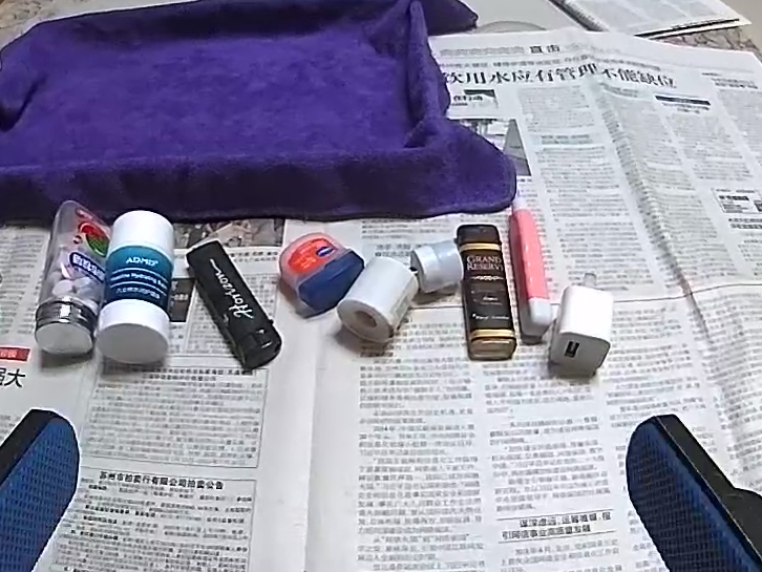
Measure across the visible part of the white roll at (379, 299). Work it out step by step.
True span ≈ 4.1 cm
Edge pixels: (355, 334), (405, 264)
Apparent span = √((405 - 355)² + (334 - 264)²) = 86 px
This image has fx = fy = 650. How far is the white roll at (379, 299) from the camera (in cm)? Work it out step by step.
Depth = focal length × true span / apparent span = 650 × 4.1 / 86 = 31.0 cm
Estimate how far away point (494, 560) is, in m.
0.23
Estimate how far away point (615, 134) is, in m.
0.40
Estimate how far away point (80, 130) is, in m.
0.43
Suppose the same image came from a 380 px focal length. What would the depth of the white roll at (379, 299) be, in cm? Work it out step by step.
Depth = focal length × true span / apparent span = 380 × 4.1 / 86 = 18.1 cm
